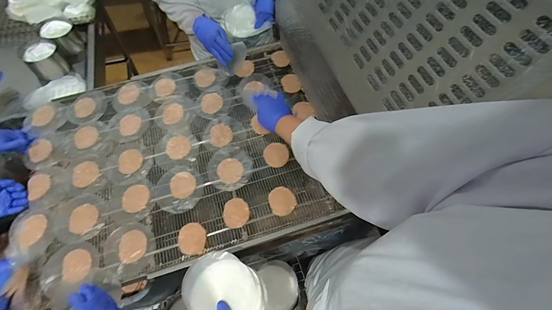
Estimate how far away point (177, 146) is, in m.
0.727
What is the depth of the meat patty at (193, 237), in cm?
61.3
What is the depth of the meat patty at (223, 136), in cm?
74.0
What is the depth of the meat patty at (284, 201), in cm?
64.6
